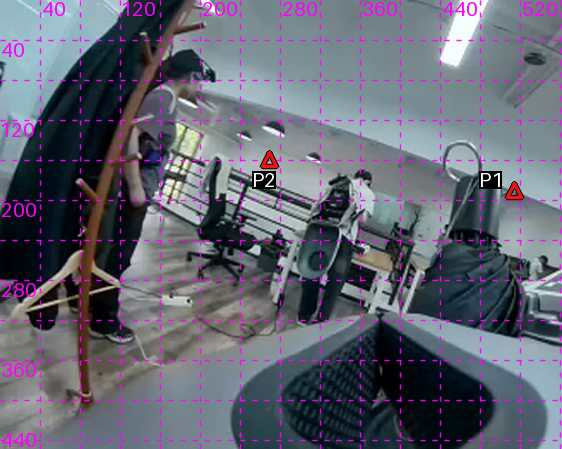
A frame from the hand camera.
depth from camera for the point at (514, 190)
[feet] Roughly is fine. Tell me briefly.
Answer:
About 9 feet.
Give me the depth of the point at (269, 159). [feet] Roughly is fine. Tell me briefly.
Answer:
I'd say 18 feet.
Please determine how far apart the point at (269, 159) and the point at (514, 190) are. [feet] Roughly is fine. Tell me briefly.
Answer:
Best guess: 15 feet.
